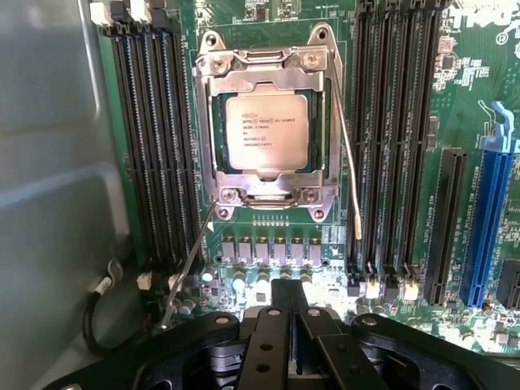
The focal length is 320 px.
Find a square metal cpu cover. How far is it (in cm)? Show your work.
Position in the image: (266, 125)
Endpoints: (226, 132), (308, 132)
Span in the image = 308 − 226 = 82 px
True span ≈ 4.3 cm
Distance from the camera = focal length × true span / span in the image = 320 × 4.3 / 82 = 16.8 cm
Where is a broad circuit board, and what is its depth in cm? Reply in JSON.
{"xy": [432, 263], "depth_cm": 18.0}
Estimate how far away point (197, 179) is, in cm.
18.8
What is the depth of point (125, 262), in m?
0.202
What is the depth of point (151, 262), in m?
0.204
